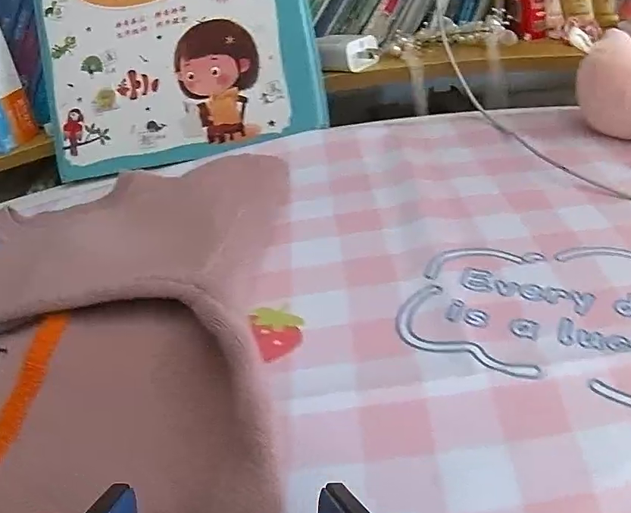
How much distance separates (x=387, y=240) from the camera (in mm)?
306

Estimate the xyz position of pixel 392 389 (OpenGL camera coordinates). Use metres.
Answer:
(0.030, -0.050, -0.213)

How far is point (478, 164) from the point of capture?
1.219 ft

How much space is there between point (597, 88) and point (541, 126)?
6.0 cm

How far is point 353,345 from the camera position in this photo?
0.784ft

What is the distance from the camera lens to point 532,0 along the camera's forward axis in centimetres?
48.7

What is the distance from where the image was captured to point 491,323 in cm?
23.6

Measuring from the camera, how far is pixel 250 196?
0.362 m

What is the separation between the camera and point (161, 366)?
232 mm

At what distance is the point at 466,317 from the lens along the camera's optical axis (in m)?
0.243

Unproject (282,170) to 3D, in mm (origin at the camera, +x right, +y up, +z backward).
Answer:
(-22, 61, -399)

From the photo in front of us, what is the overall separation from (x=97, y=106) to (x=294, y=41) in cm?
18.0

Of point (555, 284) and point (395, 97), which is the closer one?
point (555, 284)

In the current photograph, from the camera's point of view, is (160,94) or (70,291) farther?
(160,94)

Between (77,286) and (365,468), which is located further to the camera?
(77,286)

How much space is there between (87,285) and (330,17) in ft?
1.176

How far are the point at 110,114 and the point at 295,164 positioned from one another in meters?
0.178
